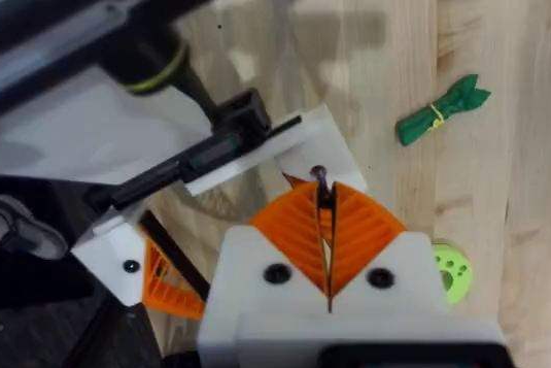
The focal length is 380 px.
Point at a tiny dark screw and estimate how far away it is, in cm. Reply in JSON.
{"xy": [380, 276], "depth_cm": 12.0}
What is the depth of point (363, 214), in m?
0.154
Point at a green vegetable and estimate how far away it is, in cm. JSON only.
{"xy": [462, 98], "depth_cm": 37.7}
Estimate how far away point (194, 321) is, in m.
0.472
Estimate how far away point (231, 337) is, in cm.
10.0
